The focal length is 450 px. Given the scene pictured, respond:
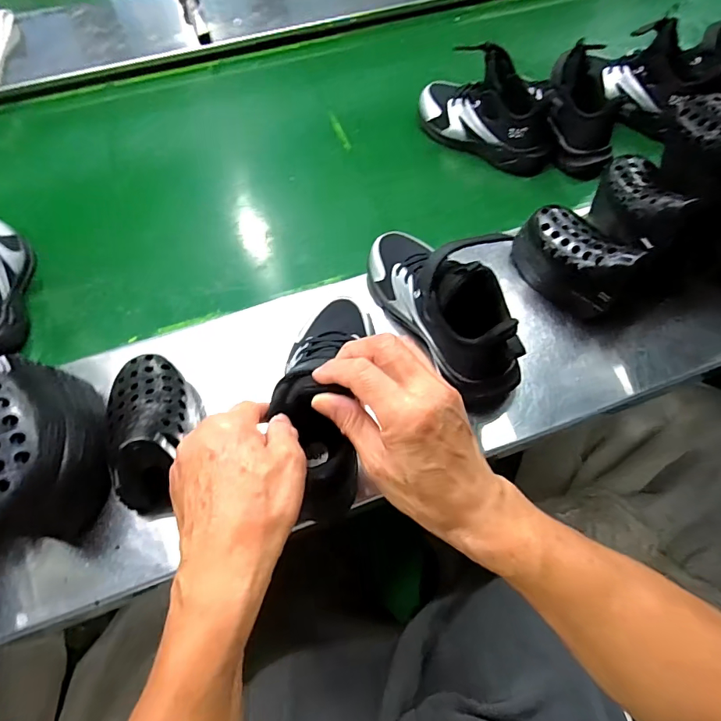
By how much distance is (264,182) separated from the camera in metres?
0.62

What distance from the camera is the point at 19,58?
779 millimetres

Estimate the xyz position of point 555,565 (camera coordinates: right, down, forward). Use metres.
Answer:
(0.116, 0.122, 0.265)

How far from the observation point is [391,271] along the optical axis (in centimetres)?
43.9

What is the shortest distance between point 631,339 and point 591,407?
9.3 cm

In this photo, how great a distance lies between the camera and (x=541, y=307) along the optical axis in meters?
0.47

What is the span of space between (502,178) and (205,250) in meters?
0.41

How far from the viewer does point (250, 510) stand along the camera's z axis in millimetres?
249

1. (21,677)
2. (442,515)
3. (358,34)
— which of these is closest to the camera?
(442,515)

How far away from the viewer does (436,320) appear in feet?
1.26

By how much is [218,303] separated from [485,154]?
41.3cm

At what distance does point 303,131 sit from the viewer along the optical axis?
26.37 inches

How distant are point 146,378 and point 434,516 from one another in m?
0.27

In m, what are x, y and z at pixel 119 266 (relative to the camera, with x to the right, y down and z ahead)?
(-0.297, -0.116, 0.551)

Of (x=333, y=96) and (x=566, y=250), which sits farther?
(x=333, y=96)

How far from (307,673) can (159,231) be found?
0.54 metres

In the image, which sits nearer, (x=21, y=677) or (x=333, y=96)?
(x=333, y=96)

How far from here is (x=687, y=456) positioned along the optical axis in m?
0.90

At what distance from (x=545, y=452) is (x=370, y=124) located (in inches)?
27.04

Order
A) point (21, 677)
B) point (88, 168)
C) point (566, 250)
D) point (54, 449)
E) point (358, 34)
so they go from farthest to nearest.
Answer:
point (21, 677), point (358, 34), point (88, 168), point (566, 250), point (54, 449)

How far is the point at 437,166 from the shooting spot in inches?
24.43

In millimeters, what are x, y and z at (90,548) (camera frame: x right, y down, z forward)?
(-222, 155, 368)

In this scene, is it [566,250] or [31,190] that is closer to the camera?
[566,250]
